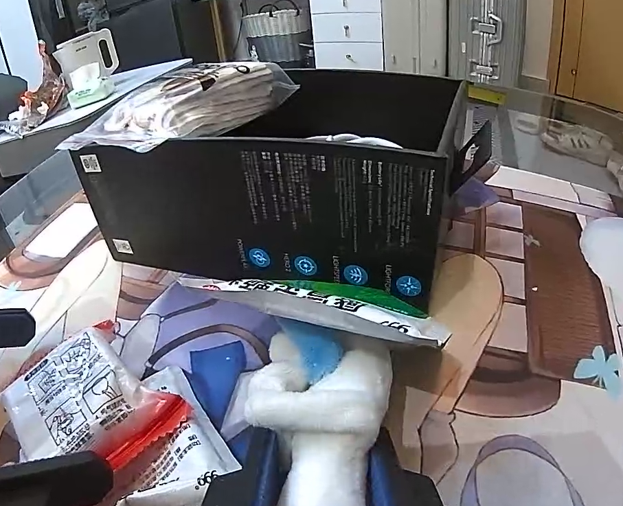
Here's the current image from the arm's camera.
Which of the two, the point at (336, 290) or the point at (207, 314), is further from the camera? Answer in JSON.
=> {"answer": "point at (207, 314)"}
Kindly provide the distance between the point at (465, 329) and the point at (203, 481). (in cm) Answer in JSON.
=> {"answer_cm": 11.7}
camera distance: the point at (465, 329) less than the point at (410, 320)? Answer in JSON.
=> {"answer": false}
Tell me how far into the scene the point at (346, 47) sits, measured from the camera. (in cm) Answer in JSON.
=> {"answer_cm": 191.7}
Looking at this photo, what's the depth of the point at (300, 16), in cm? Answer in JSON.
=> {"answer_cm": 193.7}
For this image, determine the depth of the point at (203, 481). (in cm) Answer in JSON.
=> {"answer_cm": 10.8}
